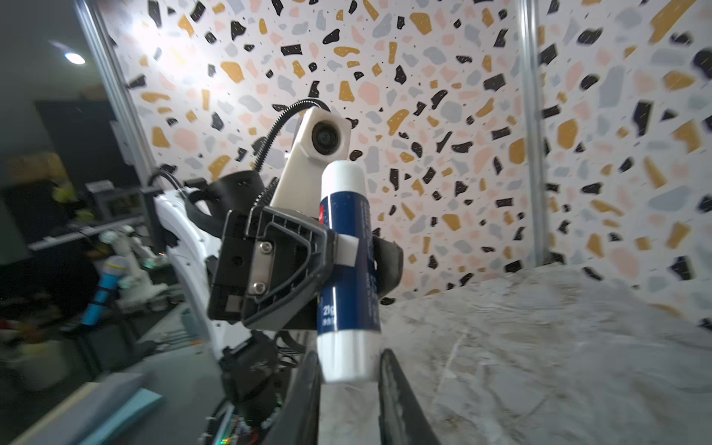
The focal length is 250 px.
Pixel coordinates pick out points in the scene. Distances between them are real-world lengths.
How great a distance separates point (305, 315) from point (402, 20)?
760mm

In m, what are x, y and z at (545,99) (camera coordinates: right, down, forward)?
(0.509, -0.294, 0.651)

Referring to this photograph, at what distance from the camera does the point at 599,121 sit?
1.763ft

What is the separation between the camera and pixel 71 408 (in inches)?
21.45

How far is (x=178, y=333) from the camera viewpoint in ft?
2.672

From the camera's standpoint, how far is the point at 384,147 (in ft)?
2.309

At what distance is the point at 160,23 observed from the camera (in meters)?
0.614

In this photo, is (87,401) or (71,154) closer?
(87,401)

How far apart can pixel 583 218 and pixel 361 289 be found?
0.775 m

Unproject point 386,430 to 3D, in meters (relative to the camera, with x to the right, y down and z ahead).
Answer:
(0.011, 0.060, 0.076)

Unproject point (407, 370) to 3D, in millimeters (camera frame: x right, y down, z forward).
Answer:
(109, 269, 477)

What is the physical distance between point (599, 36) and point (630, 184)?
11.30 inches

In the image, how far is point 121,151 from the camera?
735 millimetres

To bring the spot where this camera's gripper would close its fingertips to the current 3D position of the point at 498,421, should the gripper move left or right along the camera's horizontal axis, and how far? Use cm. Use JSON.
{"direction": "right", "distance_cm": 21.4}

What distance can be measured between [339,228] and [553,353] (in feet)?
1.754

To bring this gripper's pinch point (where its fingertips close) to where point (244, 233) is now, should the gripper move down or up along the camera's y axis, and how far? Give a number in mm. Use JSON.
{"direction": "up", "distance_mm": 42}

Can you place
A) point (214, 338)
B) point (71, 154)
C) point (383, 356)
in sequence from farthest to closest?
point (71, 154)
point (214, 338)
point (383, 356)

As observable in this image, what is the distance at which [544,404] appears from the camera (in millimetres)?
366

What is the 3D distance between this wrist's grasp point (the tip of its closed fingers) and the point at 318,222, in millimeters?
55

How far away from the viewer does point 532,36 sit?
632 mm

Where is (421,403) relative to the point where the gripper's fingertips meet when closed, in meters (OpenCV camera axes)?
(0.118, 0.232, 0.315)

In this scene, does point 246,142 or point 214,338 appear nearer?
point 214,338

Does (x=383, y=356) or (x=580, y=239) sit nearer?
(x=383, y=356)

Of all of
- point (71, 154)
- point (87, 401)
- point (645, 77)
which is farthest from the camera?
point (71, 154)

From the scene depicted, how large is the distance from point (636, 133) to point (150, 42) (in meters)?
1.082

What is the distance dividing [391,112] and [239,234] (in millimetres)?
633

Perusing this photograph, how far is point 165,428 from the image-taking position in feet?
1.551
